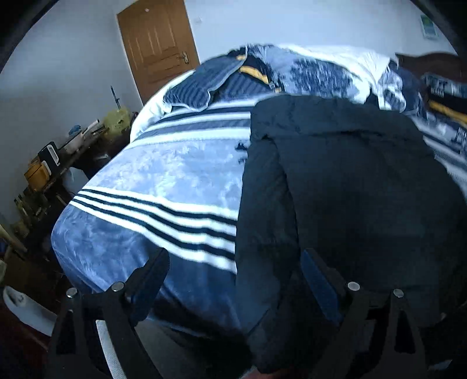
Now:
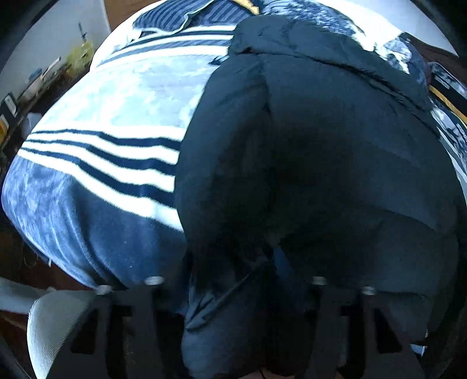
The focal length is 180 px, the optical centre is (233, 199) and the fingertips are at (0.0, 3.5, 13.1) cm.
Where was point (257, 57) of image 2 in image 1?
[273, 146]
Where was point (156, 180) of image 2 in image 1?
[209, 241]
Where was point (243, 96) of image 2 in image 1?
[270, 186]
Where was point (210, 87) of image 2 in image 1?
[246, 180]
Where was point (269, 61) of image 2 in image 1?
[283, 151]
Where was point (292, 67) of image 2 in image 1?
[300, 150]
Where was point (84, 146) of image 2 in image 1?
[147, 213]
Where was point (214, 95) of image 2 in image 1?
[251, 187]
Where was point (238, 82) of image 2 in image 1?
[264, 175]
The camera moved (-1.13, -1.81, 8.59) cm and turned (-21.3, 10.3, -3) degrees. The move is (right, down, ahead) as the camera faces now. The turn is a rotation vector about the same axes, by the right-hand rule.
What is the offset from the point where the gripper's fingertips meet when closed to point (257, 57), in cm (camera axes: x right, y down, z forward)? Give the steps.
Same point in image 1: (273, 146)
Lens distortion: too large to triangulate
Depth: about 19.7 cm
Right of the camera: about 3.5 cm
Down from the camera: about -20.5 cm
From the fingertips = (right, down, depth) - fingertips = (3.5, -20.5, 19.7) - (0.0, 3.5, 13.1) = (3.5, -24.0, 6.6) cm
Would closing now pinch that exact spot? no
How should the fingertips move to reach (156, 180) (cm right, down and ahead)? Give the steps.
Same point in image 1: (209, 241)
Lens distortion: too large to triangulate
Depth: about 13.8 cm
Right of the camera: about -6.3 cm
Down from the camera: about -1.6 cm
From the fingertips = (right, down, depth) - fingertips = (-6.3, -1.6, 13.8) - (0.0, 3.5, 13.1) = (-6.3, -5.1, 0.7) cm
Would closing now pinch that exact spot? no
